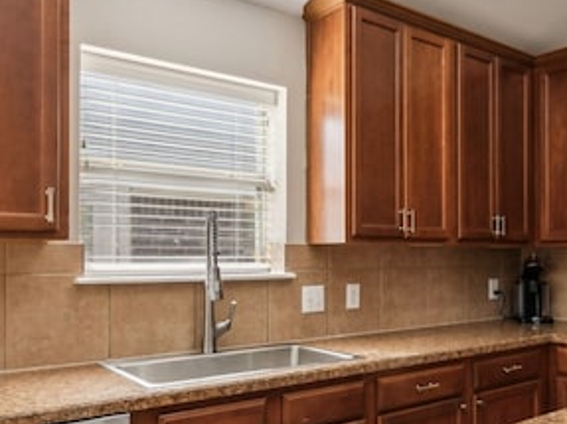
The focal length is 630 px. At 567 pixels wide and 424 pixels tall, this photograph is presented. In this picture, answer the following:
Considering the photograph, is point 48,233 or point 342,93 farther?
point 342,93

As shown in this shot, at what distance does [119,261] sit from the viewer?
2.51 meters

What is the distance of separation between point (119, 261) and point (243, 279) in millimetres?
487

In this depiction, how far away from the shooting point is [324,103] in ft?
9.20

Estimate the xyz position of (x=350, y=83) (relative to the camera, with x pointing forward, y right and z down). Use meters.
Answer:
(2.66, 0.29, -0.54)

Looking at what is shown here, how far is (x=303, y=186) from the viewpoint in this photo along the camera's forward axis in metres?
2.88

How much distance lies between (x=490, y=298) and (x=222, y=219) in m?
1.71

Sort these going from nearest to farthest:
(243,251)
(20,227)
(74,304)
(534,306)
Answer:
(20,227) < (74,304) < (243,251) < (534,306)

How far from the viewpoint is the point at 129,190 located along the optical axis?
8.39 feet

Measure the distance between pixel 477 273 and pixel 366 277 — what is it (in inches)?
32.4

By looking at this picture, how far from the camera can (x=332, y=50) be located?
2744 mm

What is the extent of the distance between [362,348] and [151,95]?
134cm

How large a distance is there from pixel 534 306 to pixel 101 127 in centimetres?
242

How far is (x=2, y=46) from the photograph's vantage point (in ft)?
6.41

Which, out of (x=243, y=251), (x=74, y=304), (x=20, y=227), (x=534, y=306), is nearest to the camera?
(x=20, y=227)

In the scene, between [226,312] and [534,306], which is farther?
[534,306]

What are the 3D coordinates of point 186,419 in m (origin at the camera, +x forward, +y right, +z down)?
(1.91, -0.28, 0.62)

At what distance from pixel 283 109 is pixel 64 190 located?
1.14m

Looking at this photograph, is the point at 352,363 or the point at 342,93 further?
the point at 342,93

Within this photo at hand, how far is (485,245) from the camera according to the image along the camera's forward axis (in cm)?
308

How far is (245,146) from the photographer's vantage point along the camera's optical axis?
111 inches

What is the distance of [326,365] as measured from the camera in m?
2.19

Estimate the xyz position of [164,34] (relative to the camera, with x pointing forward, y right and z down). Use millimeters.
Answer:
(2586, -445, -691)
